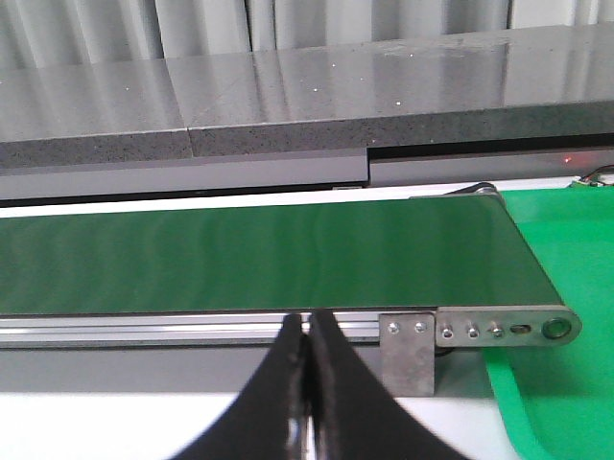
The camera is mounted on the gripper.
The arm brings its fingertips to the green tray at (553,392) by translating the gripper 15.6 centimetres right, 14.1 centimetres down and 15.1 centimetres forward.
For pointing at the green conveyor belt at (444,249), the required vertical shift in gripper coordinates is down.
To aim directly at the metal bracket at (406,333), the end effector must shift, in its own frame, down.
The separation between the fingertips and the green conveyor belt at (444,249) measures 24.7 centimetres.
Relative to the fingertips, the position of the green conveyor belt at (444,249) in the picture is higher.
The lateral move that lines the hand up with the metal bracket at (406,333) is 5.9 centimetres right.
